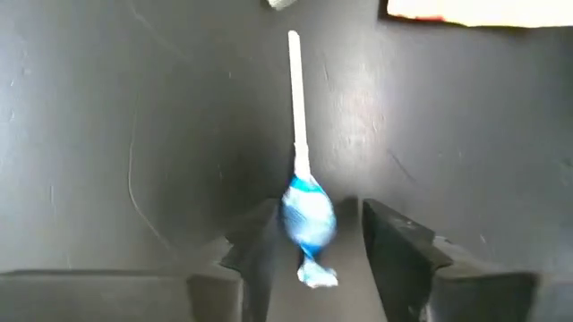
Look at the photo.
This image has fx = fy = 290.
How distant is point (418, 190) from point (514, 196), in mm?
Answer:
41 mm
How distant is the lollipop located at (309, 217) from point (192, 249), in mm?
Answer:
47 mm
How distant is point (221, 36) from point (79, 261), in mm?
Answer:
101 mm
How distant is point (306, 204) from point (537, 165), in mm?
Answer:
97 mm
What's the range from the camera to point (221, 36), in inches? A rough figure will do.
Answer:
4 in
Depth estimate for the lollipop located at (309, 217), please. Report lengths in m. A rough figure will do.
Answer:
0.10 m
